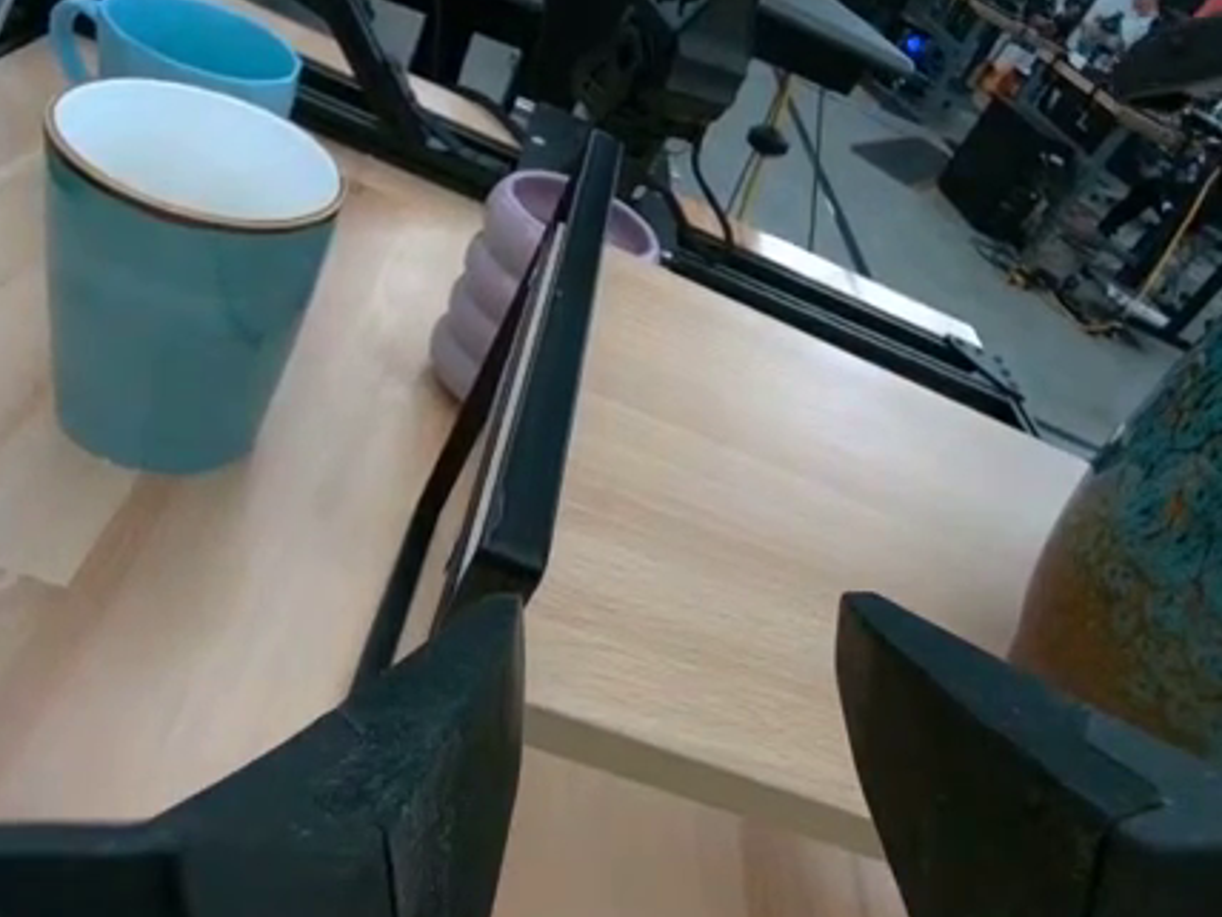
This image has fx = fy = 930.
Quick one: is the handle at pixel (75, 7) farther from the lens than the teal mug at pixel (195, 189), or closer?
farther
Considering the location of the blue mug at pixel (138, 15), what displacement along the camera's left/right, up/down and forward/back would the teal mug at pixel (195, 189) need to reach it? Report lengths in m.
0.089m to the left; 0.124m up; 0.139m forward
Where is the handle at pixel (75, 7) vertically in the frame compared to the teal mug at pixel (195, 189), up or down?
up
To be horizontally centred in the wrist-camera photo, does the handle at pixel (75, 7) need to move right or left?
right
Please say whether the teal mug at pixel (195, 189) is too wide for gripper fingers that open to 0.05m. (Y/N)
Y
